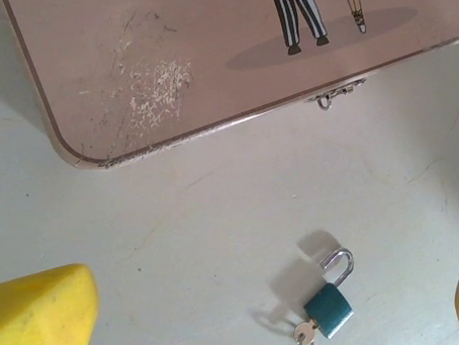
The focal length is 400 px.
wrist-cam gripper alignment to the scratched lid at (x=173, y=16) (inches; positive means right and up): [-1.4, 1.9]
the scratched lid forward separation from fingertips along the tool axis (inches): 3.1
